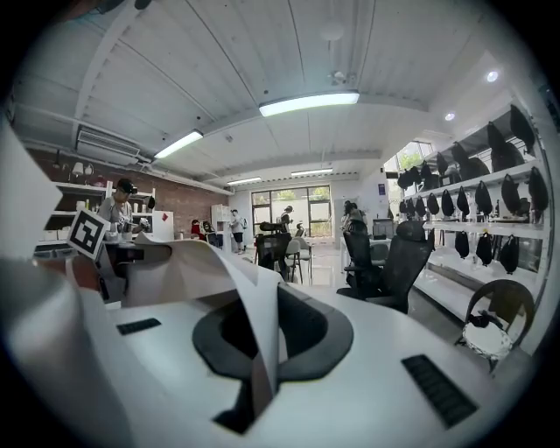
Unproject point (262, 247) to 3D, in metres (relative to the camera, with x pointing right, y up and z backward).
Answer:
(-0.215, -0.340, -1.589)

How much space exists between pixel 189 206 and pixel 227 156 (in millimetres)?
2228

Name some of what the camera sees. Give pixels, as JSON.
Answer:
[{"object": "cloth", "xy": [188, 263]}]

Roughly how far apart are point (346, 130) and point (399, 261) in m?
2.444

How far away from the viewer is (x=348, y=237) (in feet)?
4.647

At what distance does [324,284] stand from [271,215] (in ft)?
10.601

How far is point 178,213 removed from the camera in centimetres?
347.8

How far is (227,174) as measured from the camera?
12.568 feet

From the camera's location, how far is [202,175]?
3.988 metres

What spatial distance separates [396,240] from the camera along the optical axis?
100.2cm

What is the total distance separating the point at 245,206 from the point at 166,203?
267.5 centimetres

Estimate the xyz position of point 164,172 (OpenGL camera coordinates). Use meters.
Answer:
(-2.976, 1.205, -2.653)

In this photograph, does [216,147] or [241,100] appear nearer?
[241,100]

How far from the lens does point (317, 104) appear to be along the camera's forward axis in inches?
47.69

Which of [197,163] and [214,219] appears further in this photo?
[214,219]

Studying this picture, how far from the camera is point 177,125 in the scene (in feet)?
5.295

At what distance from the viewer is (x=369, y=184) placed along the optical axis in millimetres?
4196

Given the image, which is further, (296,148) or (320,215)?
(320,215)
